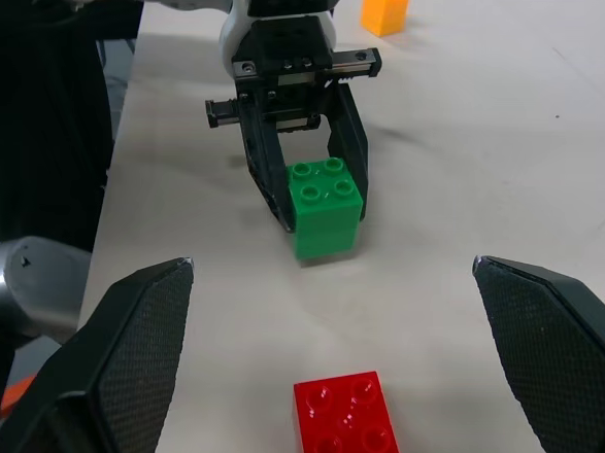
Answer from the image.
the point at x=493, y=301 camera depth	9.5 centimetres
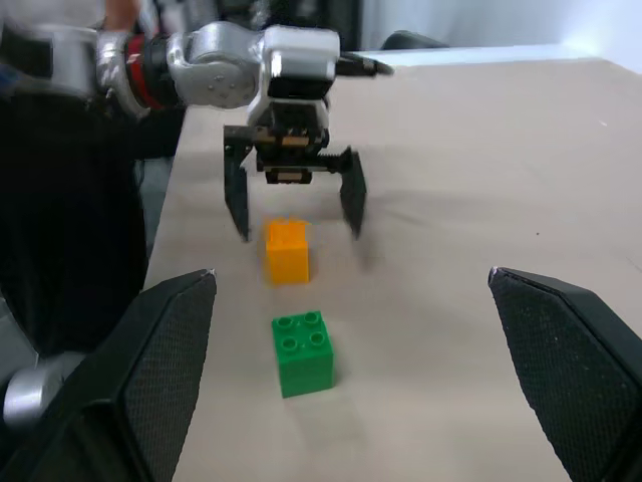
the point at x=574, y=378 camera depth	7.0 centimetres
